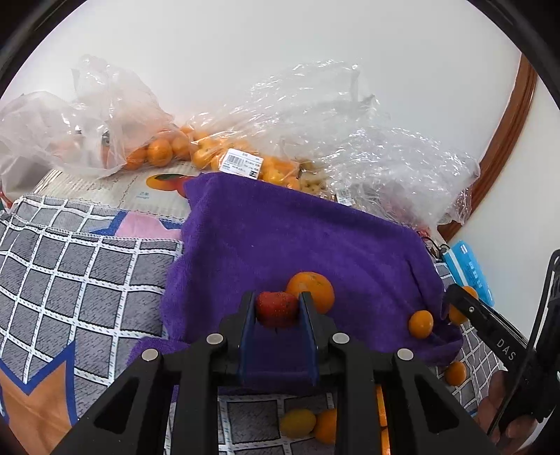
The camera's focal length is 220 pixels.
Find the depth of the spot at (102, 293).
0.128 m.

Give the range difference of the spot at (427, 242) relative to the spot at (189, 271).
0.217 m.

So how far away from us is the spot at (254, 385) in this picture?
0.104 m.

Guess how far the spot at (413, 161) is from the lens.
0.251 m.

What's the length of the vector from the spot at (102, 293) to the spot at (413, 161)?
0.394 m.

